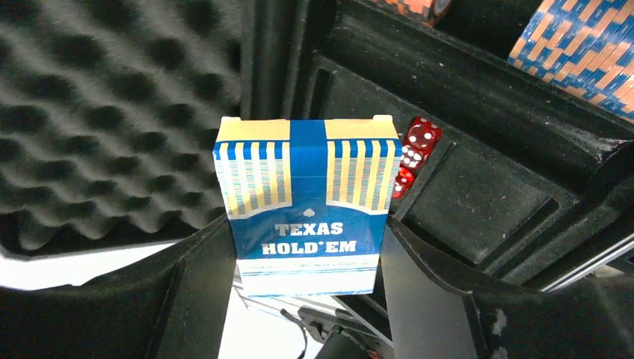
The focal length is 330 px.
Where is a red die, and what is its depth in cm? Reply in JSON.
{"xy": [423, 134], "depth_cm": 20.3}
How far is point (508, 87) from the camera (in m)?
0.175
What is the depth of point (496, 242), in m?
0.230
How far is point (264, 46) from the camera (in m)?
0.200
